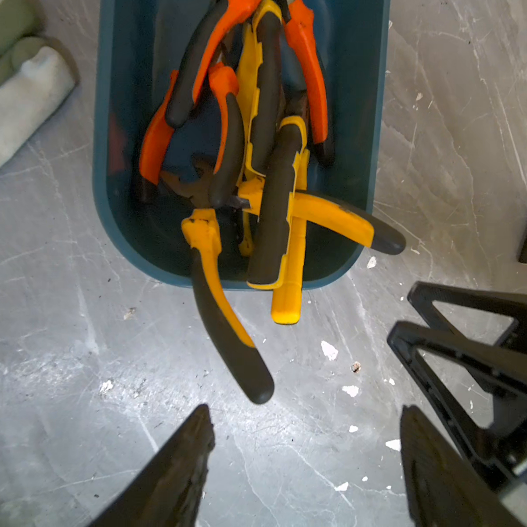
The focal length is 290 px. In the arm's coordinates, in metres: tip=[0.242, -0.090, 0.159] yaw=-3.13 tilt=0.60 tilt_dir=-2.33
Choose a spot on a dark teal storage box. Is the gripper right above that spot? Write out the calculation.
Dark teal storage box: at (146, 28)
Going straight down, the gripper lands at: (275, 385)
Offset right in the picture: about -0.046 m
Offset up in the picture: about 0.184 m
Picture right, in the arm's axes = (cos(yaw), sin(yaw)) = (cos(-3.13), sin(-3.13)) = (-1.000, -0.012)
Picture up, in the arm's axes = (-sin(yaw), cos(yaw)) = (0.012, -1.000)
Move = offset right * picture right + offset up * picture up = -0.046 * (-1.000, -0.012) + 0.184 * (0.012, -1.000) = (0.048, -0.183) m
Goal = tip + move = (0.242, -0.090) + (0.048, -0.183) = (0.290, -0.273) m
Distance to move = sqrt(0.048^2 + (-0.183)^2) = 0.189 m
Lined up (within 0.02 m)? 0.189 >= 0.02, so no
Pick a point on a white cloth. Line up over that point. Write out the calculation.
White cloth: at (17, 99)
Going straight down, the gripper lands at: (275, 385)
Offset right in the picture: about -0.112 m
Offset up in the picture: about 0.130 m
Picture right, in the arm's axes = (cos(yaw), sin(yaw)) = (cos(-3.13), sin(-3.13)) = (-1.000, -0.012)
Picture up, in the arm's axes = (-sin(yaw), cos(yaw)) = (0.012, -1.000)
Move = offset right * picture right + offset up * picture up = -0.112 * (-1.000, -0.012) + 0.130 * (0.012, -1.000) = (0.114, -0.129) m
Goal = tip + move = (0.242, -0.090) + (0.114, -0.129) = (0.356, -0.219) m
Distance to move = sqrt(0.114^2 + (-0.129)^2) = 0.172 m
Lined up before the move (within 0.02 m)? 0.172 >= 0.02, so no
